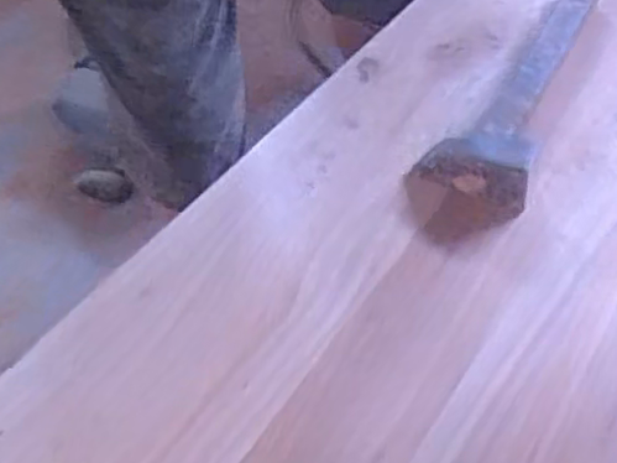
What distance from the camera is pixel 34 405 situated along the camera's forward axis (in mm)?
513

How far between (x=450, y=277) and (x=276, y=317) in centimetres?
12.4

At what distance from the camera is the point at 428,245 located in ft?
1.917

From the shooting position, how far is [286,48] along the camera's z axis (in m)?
1.370

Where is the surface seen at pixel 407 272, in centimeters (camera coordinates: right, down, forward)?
(7.0, 2.9, 56.8)

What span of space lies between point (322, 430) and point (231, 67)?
31.7 cm

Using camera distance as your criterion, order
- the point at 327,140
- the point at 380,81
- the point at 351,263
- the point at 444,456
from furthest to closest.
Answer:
1. the point at 380,81
2. the point at 327,140
3. the point at 351,263
4. the point at 444,456

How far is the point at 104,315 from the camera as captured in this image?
555 mm

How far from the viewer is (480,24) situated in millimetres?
774

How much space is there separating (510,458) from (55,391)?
0.279 m

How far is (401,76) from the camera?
0.727 meters

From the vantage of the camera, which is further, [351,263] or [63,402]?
[351,263]

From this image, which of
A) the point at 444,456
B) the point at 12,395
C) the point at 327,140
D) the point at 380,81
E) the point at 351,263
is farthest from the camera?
the point at 380,81

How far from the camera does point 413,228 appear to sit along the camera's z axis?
0.598m

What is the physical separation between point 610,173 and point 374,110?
20.1 cm

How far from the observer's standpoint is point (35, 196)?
131.5cm

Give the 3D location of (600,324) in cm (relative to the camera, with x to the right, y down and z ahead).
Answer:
(19.6, 6.3, 53.3)

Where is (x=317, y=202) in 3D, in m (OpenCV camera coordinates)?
(0.007, -0.022, 0.613)

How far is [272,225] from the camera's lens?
0.601 m

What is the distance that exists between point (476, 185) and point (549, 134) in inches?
4.04

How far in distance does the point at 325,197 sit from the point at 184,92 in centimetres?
13.2

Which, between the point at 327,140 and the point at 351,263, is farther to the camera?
the point at 327,140

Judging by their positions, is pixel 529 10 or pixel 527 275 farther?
pixel 529 10
